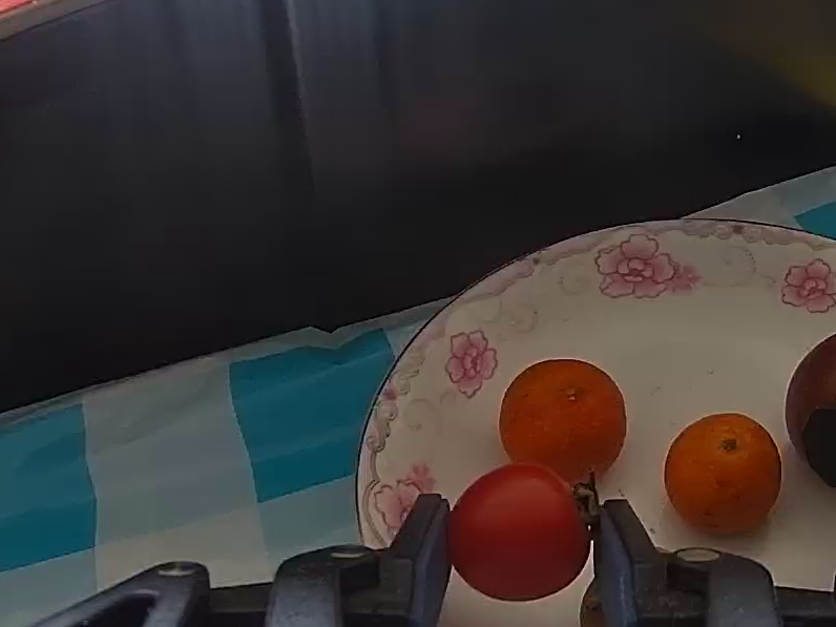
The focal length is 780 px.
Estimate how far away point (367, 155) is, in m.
0.237
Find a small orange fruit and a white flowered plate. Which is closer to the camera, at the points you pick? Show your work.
Small orange fruit: pixel (561, 408), depth ~ 20.2 cm
White flowered plate: pixel (702, 317), depth ~ 24.9 cm
Compare the depths: 20.2 < 24.9
Closer: small orange fruit
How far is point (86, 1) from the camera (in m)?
0.170
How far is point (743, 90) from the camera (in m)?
0.273
